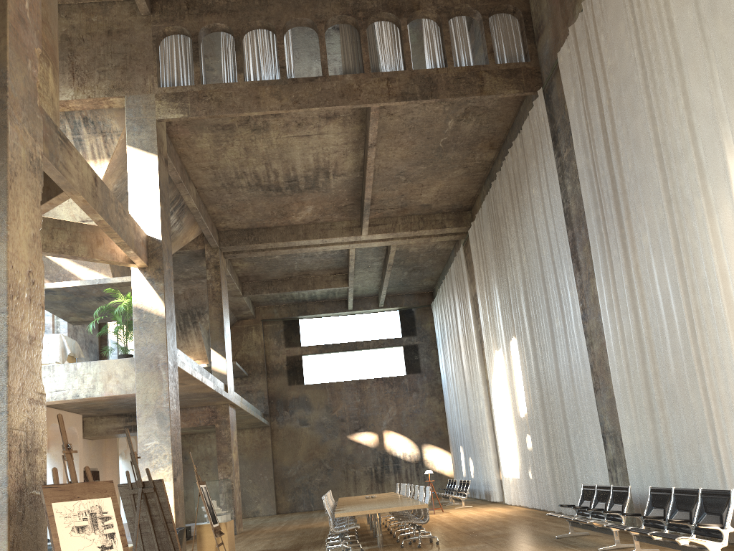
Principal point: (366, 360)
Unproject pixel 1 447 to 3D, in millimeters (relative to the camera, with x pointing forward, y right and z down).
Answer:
(4776, -2769, 656)

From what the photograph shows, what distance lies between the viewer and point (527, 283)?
48.7 ft

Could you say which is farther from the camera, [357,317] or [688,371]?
[357,317]

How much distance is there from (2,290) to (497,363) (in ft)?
48.1

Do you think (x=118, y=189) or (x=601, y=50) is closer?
(x=601, y=50)

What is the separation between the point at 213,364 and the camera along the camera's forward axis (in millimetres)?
19202

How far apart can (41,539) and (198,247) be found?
15766mm

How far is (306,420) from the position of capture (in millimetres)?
28447

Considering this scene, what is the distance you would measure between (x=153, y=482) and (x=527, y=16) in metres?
12.3

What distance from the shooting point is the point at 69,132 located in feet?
43.5

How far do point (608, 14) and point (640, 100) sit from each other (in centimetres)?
177

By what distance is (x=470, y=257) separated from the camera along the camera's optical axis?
69.3ft

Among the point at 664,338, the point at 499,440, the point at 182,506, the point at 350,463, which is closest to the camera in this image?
the point at 664,338

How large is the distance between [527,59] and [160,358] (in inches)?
385

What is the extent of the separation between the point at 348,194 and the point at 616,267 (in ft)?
32.5

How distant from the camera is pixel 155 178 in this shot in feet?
40.9

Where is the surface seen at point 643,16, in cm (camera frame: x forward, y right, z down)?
(876, 384, -479)

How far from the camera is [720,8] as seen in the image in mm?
7105

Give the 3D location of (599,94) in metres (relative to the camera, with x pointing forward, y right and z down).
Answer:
(10.31, 3.81, -4.36)

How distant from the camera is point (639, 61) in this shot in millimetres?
8859

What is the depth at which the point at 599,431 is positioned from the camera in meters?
11.6

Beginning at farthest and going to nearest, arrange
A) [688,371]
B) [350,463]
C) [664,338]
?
[350,463] > [664,338] > [688,371]

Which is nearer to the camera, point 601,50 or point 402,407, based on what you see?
point 601,50
